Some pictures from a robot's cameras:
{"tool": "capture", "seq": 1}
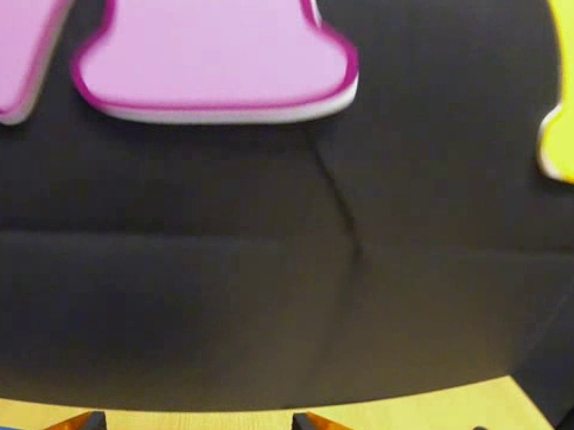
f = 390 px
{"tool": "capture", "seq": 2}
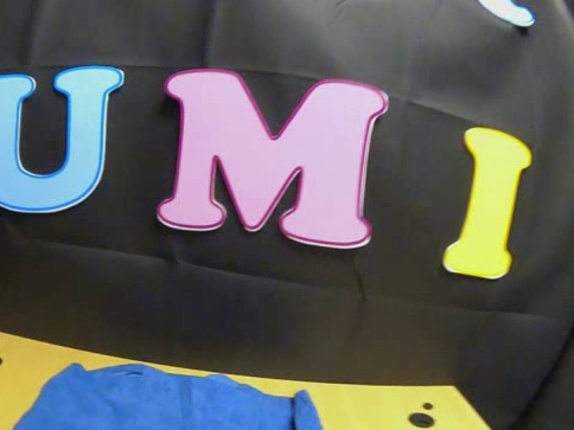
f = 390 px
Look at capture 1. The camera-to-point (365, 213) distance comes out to 245mm.
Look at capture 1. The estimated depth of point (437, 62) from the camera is 215mm.
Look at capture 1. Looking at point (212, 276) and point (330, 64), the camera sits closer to point (330, 64).
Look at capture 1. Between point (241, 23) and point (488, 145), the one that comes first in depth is point (241, 23).
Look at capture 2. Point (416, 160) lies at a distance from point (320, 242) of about 232mm.
